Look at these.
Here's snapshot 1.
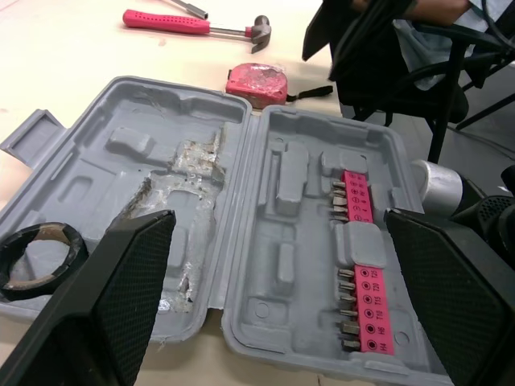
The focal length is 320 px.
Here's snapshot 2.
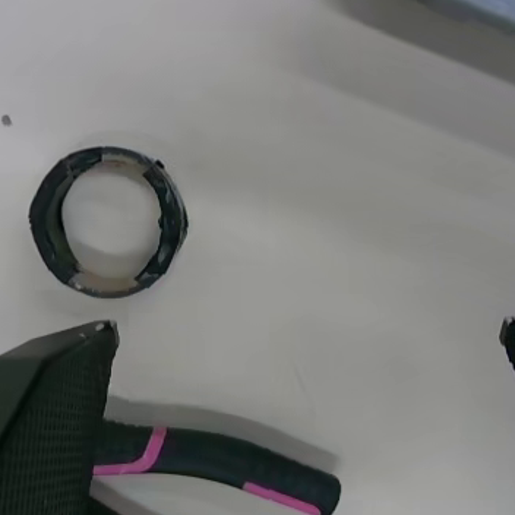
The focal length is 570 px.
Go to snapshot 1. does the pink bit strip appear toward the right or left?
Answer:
right
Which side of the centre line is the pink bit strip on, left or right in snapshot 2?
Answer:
left
